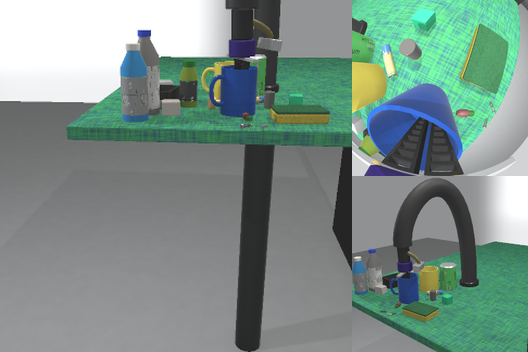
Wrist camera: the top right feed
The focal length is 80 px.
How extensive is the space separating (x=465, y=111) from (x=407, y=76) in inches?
4.93

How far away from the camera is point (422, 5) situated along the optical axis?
109mm

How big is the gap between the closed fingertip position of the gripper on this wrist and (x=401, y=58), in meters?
0.109

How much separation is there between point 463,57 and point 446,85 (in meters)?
0.059

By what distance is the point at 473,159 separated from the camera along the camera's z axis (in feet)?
4.558

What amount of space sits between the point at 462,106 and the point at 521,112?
7.482 ft

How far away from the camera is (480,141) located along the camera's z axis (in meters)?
1.250

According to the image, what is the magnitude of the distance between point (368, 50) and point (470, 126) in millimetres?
279

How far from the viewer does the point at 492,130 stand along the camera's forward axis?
47.52 inches

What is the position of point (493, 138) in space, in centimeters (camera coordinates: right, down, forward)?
(120.0, 112.2, 125.2)

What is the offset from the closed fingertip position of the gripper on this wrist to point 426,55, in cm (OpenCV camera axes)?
(-1.1, -9.2, 1.1)

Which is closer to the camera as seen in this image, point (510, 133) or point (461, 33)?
point (461, 33)

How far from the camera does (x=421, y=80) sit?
0.139 metres

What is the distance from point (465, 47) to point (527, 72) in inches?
84.81

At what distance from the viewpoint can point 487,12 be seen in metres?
0.108

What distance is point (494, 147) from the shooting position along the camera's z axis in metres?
1.325

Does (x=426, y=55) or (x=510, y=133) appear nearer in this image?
(x=426, y=55)

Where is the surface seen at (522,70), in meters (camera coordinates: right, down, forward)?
(1.724, -0.359, 1.000)

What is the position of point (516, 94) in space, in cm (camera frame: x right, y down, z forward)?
(156.2, 12.5, 108.2)

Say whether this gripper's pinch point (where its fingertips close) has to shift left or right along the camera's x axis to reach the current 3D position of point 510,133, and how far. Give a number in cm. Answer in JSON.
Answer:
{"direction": "right", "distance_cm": 190.0}

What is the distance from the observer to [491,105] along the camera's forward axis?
0.143 metres

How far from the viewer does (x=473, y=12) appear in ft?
0.366

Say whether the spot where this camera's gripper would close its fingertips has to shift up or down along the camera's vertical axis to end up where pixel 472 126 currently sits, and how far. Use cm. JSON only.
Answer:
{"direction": "down", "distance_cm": 5.2}

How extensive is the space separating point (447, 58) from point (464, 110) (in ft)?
0.322

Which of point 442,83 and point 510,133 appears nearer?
point 442,83
